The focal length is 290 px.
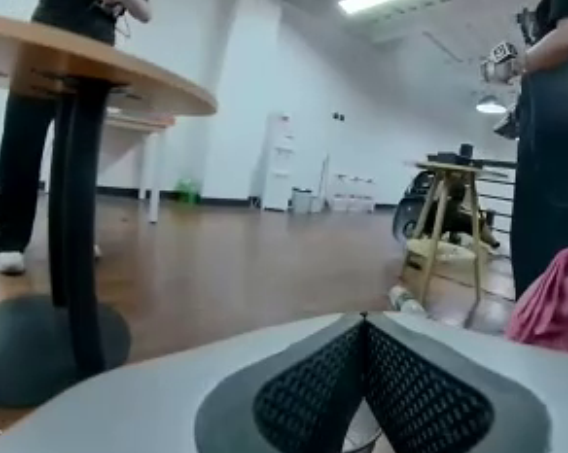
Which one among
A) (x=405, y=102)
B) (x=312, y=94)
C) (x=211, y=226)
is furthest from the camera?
(x=405, y=102)

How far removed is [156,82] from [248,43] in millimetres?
3029

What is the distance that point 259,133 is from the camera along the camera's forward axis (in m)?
3.42

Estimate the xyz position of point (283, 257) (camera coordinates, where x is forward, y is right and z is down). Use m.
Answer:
(2.003, -0.009, 0.208)

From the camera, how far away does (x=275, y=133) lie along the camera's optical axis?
11.142 ft

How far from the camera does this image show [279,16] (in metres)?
2.98

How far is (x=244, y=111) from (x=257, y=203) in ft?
3.77

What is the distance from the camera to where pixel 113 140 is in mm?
2804

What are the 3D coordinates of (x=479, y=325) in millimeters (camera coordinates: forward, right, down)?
(1179, 878, 509)

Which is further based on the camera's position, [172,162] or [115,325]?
[172,162]

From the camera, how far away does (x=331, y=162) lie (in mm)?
4235

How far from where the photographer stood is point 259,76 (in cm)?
316.6

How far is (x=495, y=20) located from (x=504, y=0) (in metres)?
0.79

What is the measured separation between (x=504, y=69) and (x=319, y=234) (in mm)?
2150

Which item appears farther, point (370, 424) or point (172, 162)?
point (172, 162)

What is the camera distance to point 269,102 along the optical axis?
11.283 feet

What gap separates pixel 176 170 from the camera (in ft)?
10.58

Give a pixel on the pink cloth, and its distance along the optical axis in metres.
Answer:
[557, 298], 0.179 metres
